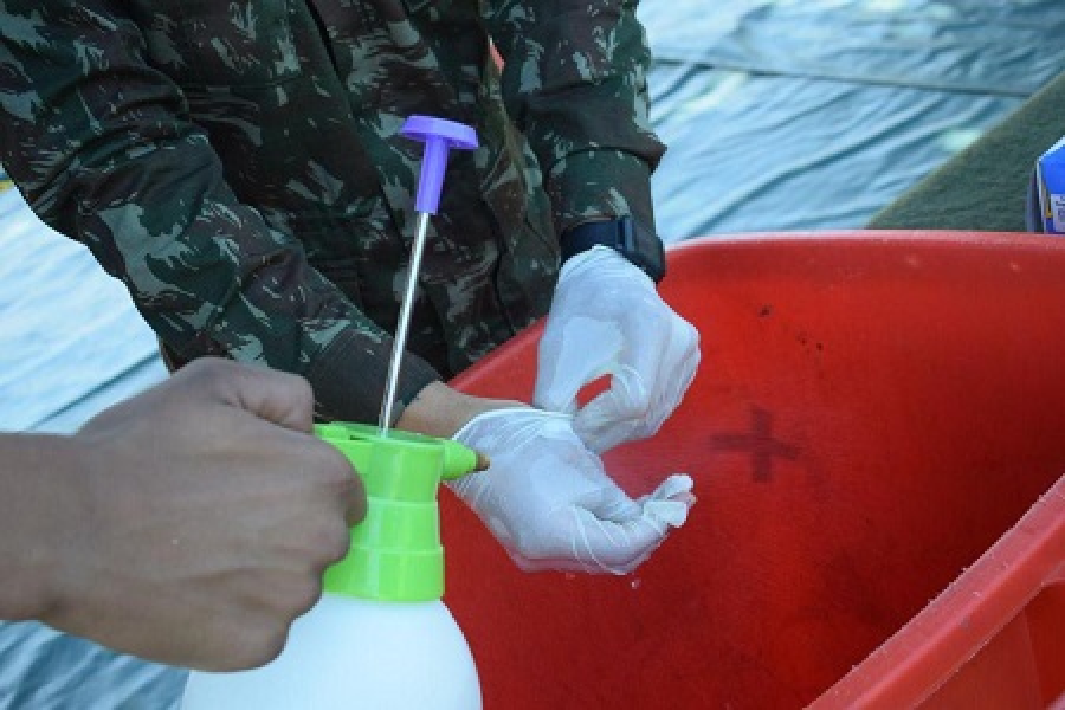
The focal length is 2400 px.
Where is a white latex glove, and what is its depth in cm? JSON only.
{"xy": [562, 498], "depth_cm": 128.5}
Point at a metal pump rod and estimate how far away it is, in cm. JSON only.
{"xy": [424, 211], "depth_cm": 116.4}
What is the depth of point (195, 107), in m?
1.487
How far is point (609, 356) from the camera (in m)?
1.381
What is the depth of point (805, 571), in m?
1.554
